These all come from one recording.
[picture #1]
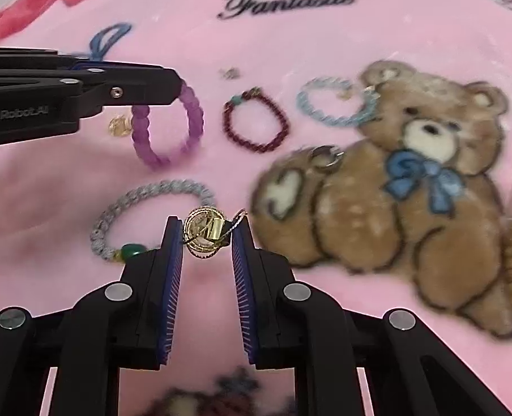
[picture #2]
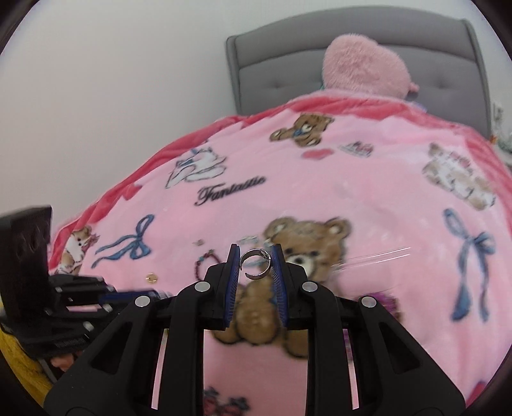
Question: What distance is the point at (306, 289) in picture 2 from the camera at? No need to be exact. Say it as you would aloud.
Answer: Three inches.

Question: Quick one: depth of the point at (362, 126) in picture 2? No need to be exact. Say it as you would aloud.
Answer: Twenty-one inches.

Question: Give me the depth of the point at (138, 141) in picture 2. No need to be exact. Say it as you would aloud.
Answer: Thirty-two inches.

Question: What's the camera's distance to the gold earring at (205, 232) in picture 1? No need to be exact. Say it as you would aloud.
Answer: Six inches.

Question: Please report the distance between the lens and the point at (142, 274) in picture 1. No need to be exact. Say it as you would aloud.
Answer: Four inches.

